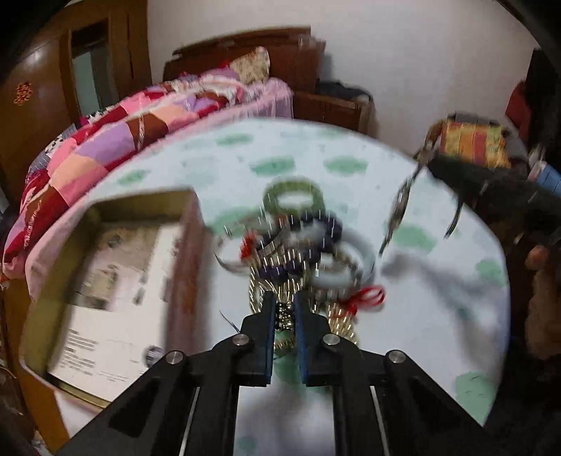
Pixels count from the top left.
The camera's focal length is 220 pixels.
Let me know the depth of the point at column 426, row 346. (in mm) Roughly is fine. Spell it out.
one hundred twenty-six millimetres
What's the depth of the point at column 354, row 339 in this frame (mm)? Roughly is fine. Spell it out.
one hundred thirty-three millimetres
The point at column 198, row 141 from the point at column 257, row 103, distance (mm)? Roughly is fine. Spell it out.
one thousand forty-three millimetres
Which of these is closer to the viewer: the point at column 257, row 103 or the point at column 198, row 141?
the point at column 198, row 141
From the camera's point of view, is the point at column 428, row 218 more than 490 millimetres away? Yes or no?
no
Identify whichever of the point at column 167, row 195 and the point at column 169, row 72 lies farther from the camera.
the point at column 169, row 72
